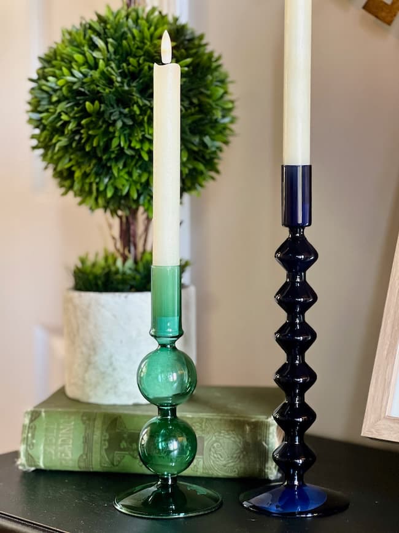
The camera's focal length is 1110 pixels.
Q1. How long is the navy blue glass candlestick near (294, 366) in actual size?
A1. 26 cm.

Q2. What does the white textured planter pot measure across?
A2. 12 cm.

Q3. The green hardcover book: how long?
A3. 21 cm.

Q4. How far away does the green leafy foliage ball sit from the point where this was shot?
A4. 94 cm.

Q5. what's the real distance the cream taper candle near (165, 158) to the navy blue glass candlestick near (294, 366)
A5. 18 cm.

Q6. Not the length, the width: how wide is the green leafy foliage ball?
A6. 17 cm.

